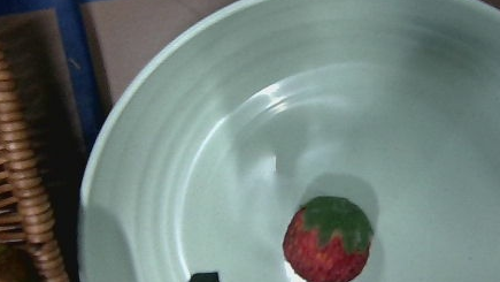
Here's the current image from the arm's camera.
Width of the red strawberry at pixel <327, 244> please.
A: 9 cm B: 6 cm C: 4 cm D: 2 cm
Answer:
C
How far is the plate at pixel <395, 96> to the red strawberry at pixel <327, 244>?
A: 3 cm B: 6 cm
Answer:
B
